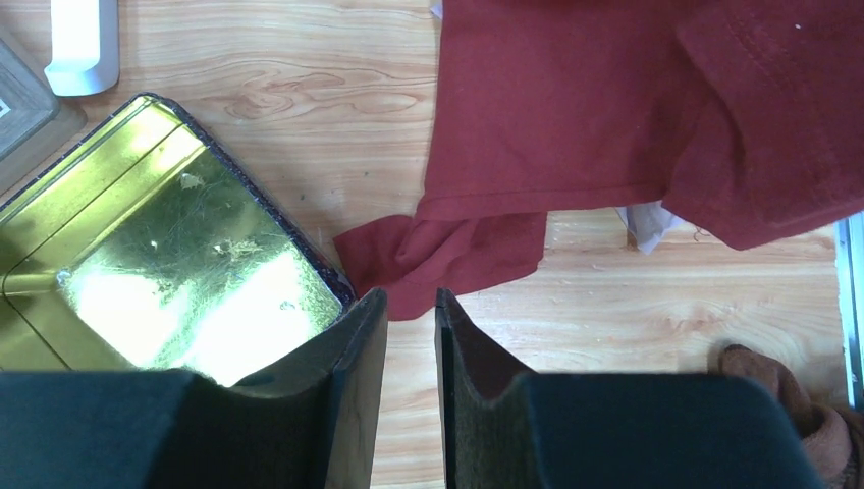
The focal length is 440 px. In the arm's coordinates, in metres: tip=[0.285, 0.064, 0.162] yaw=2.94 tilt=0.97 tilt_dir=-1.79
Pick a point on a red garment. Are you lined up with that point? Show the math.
Red garment: at (611, 102)
Where the gripper would land if lowered vertically: (413, 294)
Gap right in the picture ≈ 0.101 m
Gap up in the picture ≈ 0.097 m
Picture right, in the arm's axes = (cos(yaw), sin(yaw)) = (cos(2.94), sin(2.94)) = (-0.980, 0.200)
Picture up, in the arm's axes = (-sin(yaw), cos(yaw)) = (-0.200, -0.980)
Move = gap right · picture right + gap up · picture up = 0.101 · (-0.980, 0.200) + 0.097 · (-0.200, -0.980) = (-0.118, -0.075) m
New position = tip + move = (0.285, 0.064) + (-0.118, -0.075) = (0.167, -0.011) m
Distance to move = √((-0.118)² + (-0.075)²) = 0.140 m
Lined up (within 0.02 m)? 0.140 ≥ 0.02, so no
